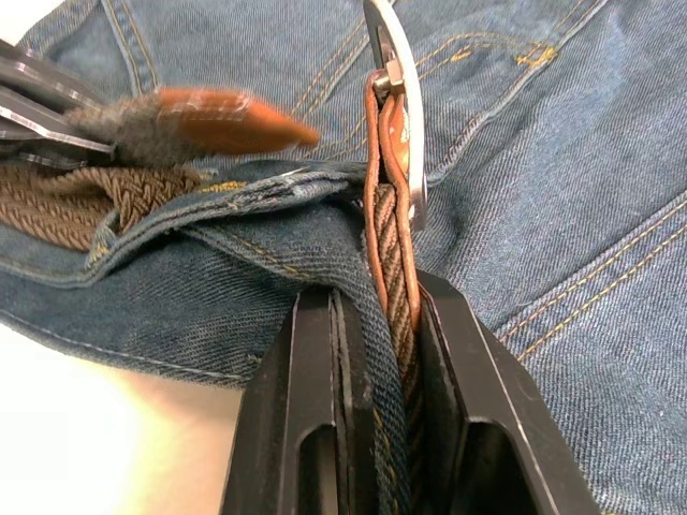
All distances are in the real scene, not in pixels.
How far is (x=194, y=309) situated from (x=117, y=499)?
0.212 ft

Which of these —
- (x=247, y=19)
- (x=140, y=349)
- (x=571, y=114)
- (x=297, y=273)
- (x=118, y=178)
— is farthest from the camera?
(x=247, y=19)

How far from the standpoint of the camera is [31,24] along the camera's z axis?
0.223m

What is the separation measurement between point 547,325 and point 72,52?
24.6 centimetres

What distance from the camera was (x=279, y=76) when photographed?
0.635 ft

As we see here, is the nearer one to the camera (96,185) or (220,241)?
(220,241)

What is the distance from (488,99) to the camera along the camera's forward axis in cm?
17.2

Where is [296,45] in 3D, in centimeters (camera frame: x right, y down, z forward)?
(-2.2, -10.1, 20.2)

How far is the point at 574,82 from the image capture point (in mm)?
176

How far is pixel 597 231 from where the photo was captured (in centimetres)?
14.9

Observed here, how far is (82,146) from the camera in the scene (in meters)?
0.130

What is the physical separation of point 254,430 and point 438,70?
0.171 meters

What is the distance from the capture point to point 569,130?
6.51 inches

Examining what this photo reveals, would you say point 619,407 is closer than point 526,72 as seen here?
Yes

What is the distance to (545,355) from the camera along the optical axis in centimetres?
12.9

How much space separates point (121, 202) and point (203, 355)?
0.201ft

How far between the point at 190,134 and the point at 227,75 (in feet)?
0.295

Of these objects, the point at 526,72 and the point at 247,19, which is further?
the point at 247,19

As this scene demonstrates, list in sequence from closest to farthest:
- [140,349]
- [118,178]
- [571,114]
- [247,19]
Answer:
[140,349]
[118,178]
[571,114]
[247,19]

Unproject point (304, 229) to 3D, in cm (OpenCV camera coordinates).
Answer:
(-0.8, -0.6, 9.0)

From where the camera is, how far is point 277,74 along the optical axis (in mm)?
194

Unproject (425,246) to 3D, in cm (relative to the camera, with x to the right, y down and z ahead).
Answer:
(2.8, -0.4, 14.2)

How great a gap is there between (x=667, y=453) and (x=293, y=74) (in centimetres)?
19.3
